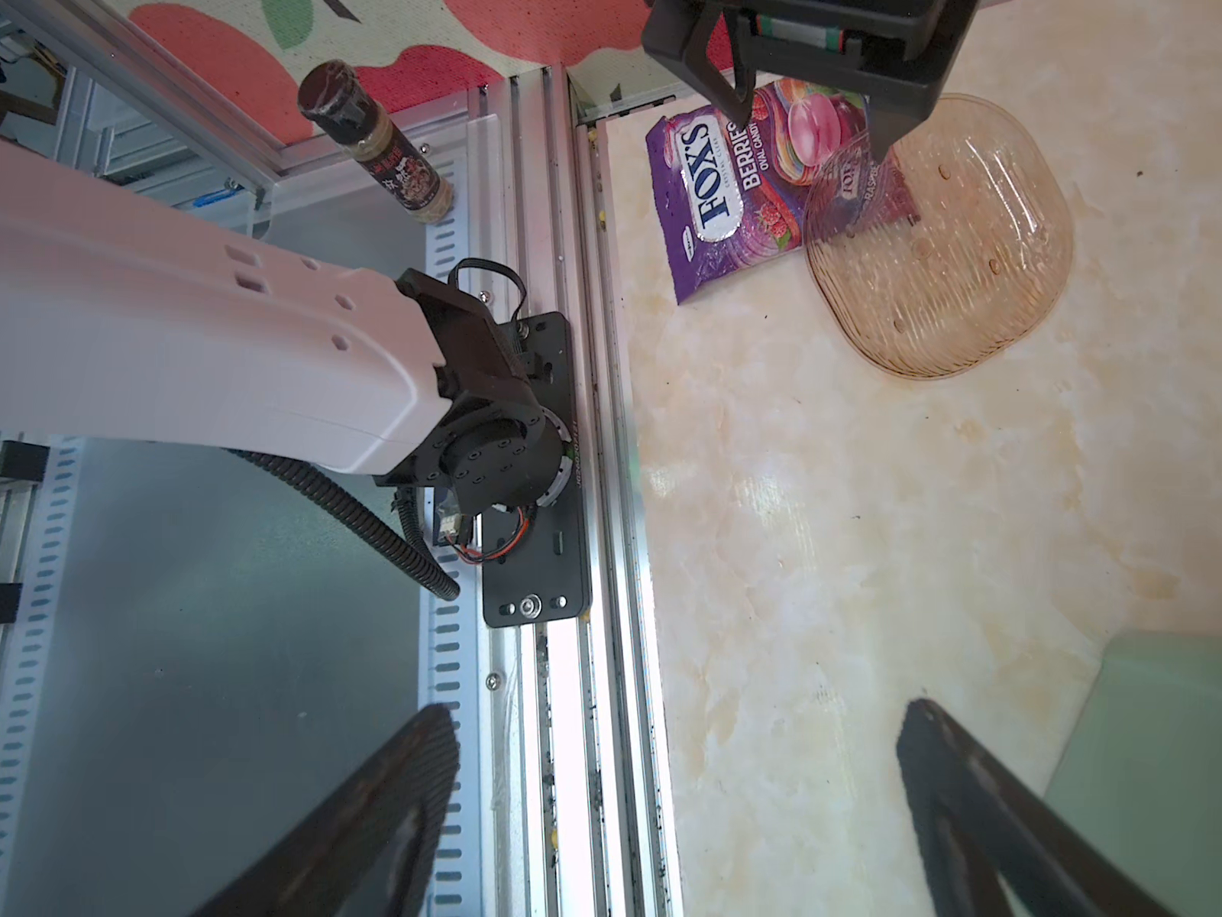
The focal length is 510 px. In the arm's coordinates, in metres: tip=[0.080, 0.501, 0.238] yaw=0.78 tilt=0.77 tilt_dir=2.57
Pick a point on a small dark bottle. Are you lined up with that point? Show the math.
Small dark bottle: pixel (334, 100)
Going straight down, the gripper lands at: (745, 636)
Error right in the picture: about -0.236 m
Error up in the picture: about 0.300 m
Picture right, in the arm's axes = (cos(yaw), sin(yaw)) = (cos(0.78), sin(0.78)) = (0.711, 0.703)
Picture up, in the arm's axes = (-sin(yaw), cos(yaw)) = (-0.703, 0.711)
Move = error right * picture right + error up * picture up = -0.236 * (0.711, 0.703) + 0.300 * (-0.703, 0.711) = (-0.379, 0.047) m
Goal = tip + move = (0.080, 0.501) + (-0.379, 0.047) = (-0.299, 0.548) m
Distance to move = sqrt((-0.379)^2 + 0.047^2) = 0.382 m
Lined up (within 0.02 m)? 0.382 >= 0.02, so no
